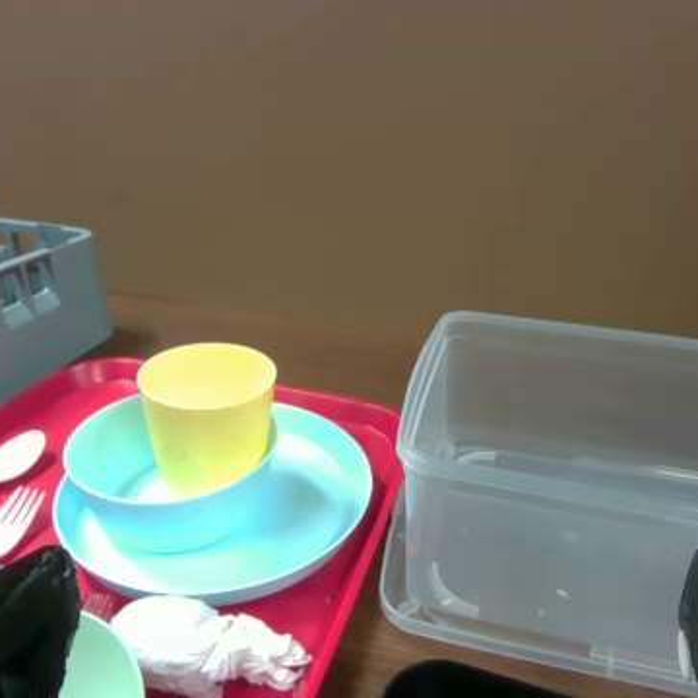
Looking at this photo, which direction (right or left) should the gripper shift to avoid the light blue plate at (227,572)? Right.
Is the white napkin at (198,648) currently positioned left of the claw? Yes.
